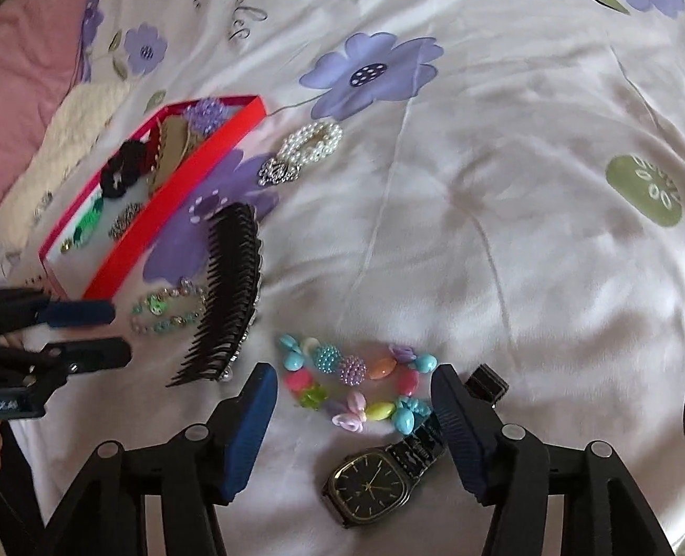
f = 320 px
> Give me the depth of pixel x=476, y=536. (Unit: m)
Roughly 0.083 metres
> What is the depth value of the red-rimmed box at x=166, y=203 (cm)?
Roughly 25.9 centimetres
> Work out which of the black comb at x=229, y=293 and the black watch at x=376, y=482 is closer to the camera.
The black watch
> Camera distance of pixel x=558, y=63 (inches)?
Roughly 9.0 inches
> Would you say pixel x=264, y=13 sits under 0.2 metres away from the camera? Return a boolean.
False
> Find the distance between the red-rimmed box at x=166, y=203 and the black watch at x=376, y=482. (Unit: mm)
Roughly 273 millimetres
